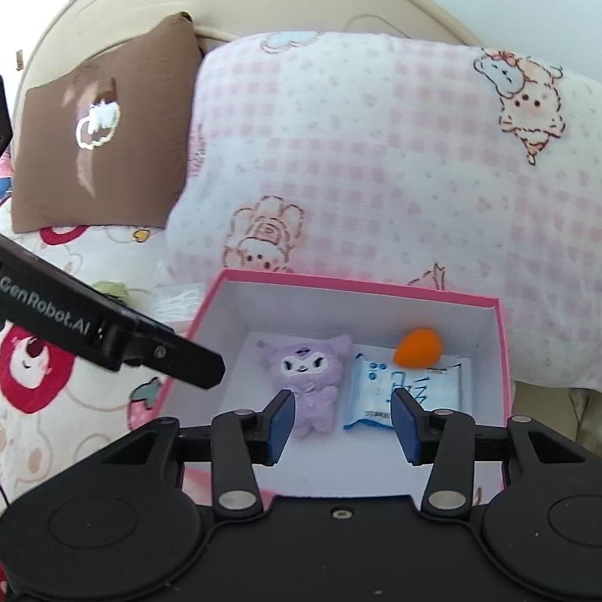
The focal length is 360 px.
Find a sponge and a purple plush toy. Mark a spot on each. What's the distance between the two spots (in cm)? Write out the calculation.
Sponge: at (419, 350), depth ≈ 35.2 cm
Purple plush toy: at (308, 369), depth ≈ 35.3 cm
Gap in the image plane ≈ 11.4 cm
Depth gap = 35.3 − 35.2 = 0.1 cm
Distance = √(gap in the image plane² + depth gap²) = √(11.4² + 0.1²) = 11.4 cm
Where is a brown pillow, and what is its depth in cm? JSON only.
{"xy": [105, 133], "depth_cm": 44.1}
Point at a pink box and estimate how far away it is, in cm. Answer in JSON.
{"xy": [247, 307], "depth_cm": 39.9}
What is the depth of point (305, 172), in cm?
39.0
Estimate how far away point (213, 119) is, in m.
0.399
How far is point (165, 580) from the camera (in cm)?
3.6
